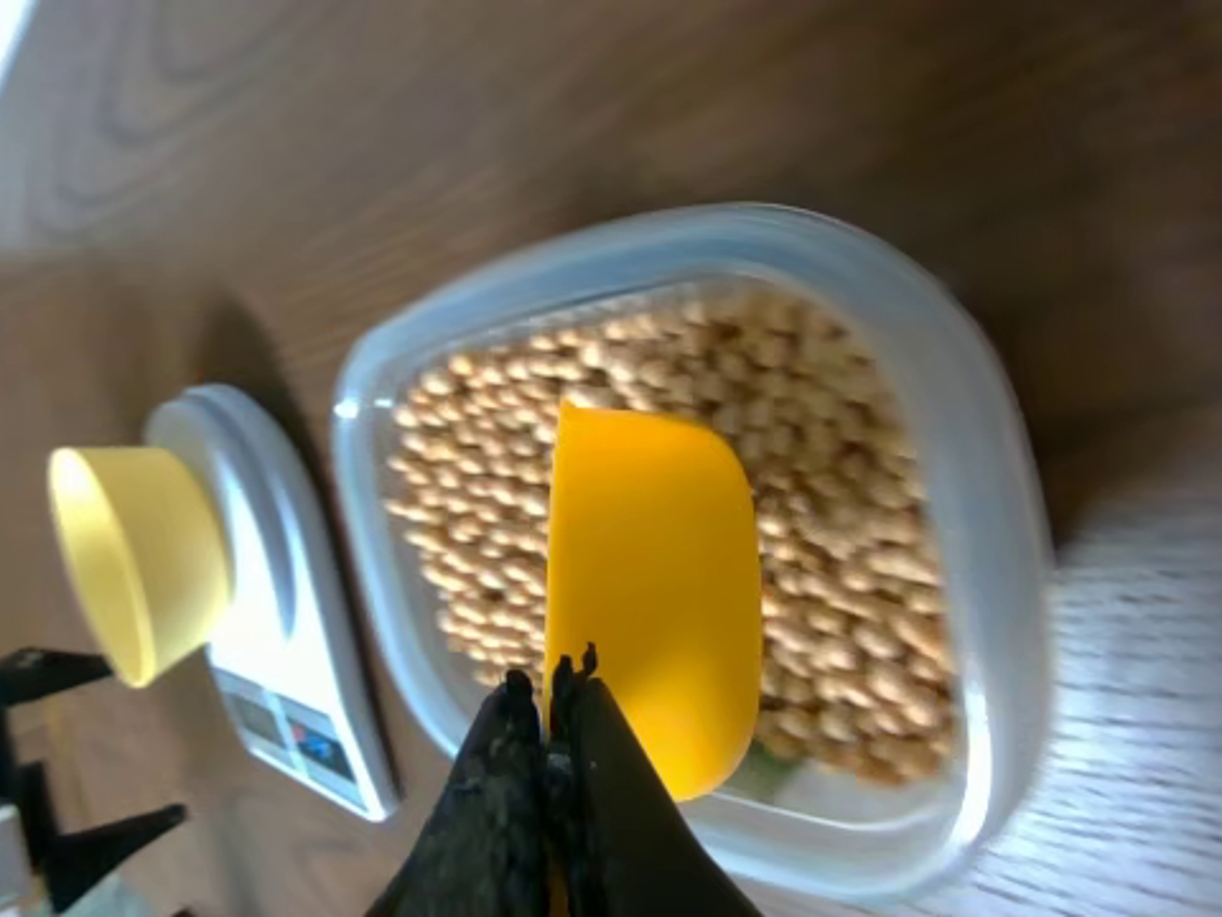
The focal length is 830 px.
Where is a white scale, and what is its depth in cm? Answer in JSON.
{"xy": [283, 658], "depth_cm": 41.8}
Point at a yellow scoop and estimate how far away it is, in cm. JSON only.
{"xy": [650, 551], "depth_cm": 11.6}
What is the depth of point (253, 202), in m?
0.374
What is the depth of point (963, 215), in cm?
16.6
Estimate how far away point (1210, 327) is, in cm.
14.2
